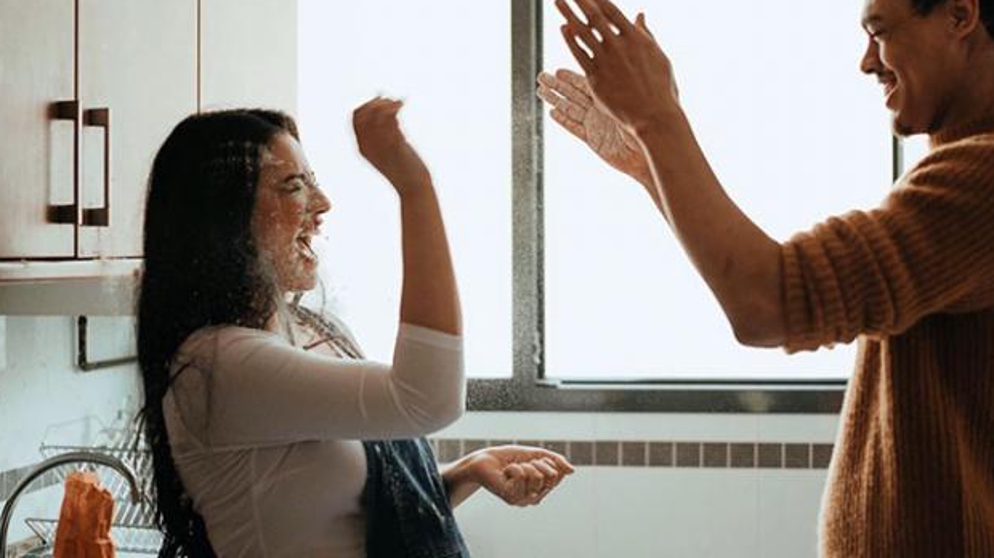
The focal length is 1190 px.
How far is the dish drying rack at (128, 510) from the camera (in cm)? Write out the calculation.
Endpoints: (23, 520), (154, 519)
True size ≈ 16.3 cm
Apparent size = √((154 − 23)² + (520 − 519)²) = 131 px
Depth = focal length × true size / apparent size = 1190 × 16.3 / 131 = 148.1 cm
